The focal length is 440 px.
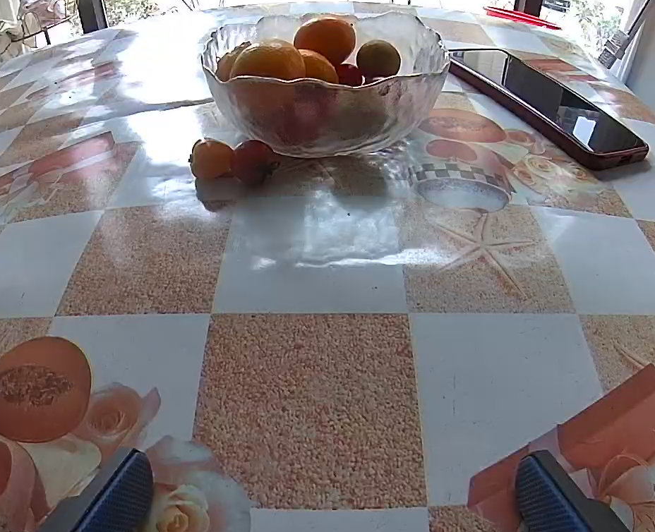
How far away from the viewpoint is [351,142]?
0.20 m

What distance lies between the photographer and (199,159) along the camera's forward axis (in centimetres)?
19.1

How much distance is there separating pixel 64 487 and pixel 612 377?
183 millimetres

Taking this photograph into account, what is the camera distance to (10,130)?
0.896ft

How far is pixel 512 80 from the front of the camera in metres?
0.28

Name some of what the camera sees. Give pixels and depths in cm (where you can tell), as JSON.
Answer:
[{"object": "clear glass bowl", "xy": [328, 118]}, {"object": "dark phone", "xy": [554, 111], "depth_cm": 24.6}]

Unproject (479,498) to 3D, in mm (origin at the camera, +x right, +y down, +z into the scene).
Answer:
(41, 62, 100)

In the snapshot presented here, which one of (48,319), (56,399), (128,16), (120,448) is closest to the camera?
(120,448)

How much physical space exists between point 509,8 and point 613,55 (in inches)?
20.81

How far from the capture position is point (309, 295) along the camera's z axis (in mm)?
149

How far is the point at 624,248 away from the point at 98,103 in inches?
13.61

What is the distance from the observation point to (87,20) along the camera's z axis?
4.500 ft

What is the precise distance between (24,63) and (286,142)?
1.593ft

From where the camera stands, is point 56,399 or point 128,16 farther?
point 128,16

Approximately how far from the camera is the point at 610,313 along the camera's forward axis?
0.473 feet

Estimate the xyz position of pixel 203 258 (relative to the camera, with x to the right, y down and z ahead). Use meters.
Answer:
(-0.047, -0.004, 0.162)

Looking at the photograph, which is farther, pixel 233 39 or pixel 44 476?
pixel 233 39

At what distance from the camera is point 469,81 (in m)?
0.28
